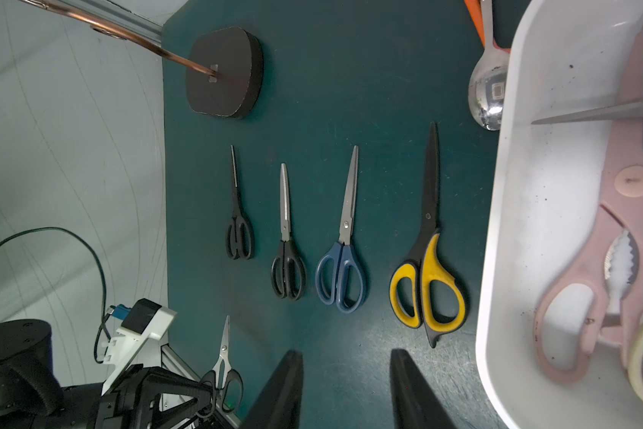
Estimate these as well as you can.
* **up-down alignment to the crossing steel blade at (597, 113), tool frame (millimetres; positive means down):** -75
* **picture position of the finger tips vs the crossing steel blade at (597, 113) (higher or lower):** lower
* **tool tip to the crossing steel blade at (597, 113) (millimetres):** 200
